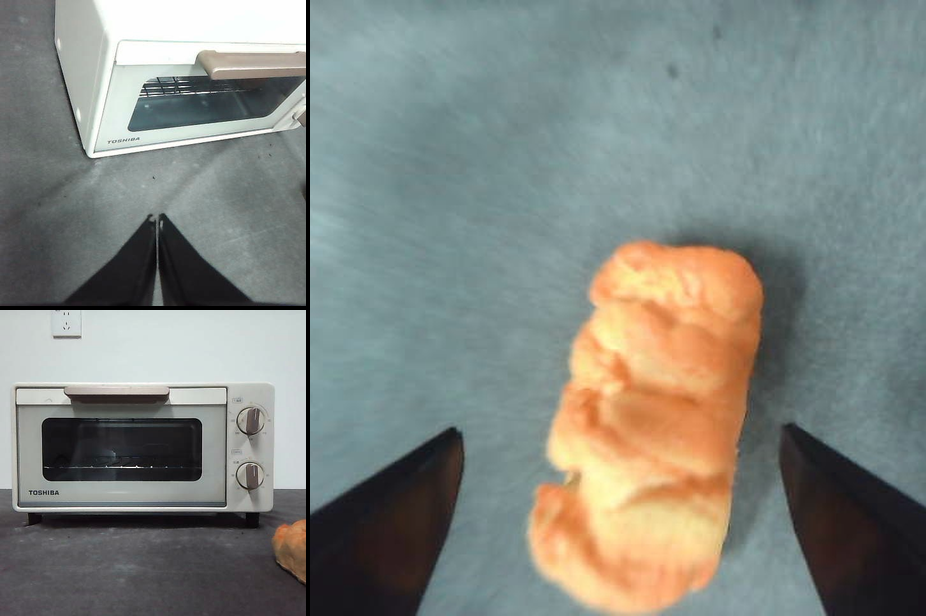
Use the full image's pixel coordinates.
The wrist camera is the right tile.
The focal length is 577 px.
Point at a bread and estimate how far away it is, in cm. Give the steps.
Pixel: (649, 417)
Edge pixels: (560, 405), (737, 448)
Span in the image = √((737 - 560)² + (448 - 405)²) = 182 px
True span ≈ 5.3 cm
Depth = focal length · true span / span in the image = 577 · 5.3 / 182 = 16.8 cm
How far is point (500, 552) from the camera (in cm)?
20.7
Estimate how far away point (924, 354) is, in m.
0.183
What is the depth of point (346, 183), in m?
0.266
